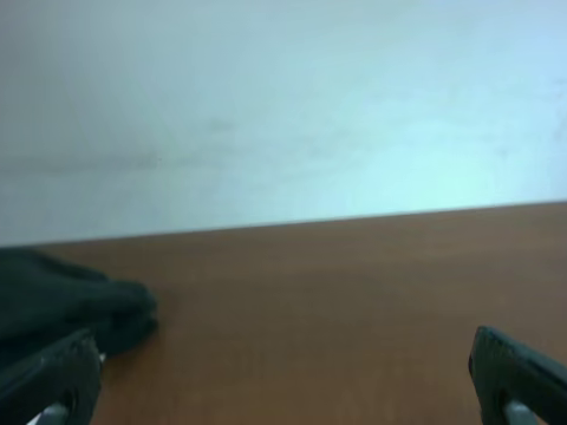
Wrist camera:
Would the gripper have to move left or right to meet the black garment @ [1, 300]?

left

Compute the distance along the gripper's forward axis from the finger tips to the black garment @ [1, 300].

about 16.4 cm

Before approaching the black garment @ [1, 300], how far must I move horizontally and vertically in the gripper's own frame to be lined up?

left by 22.3 cm; down by 11.9 cm

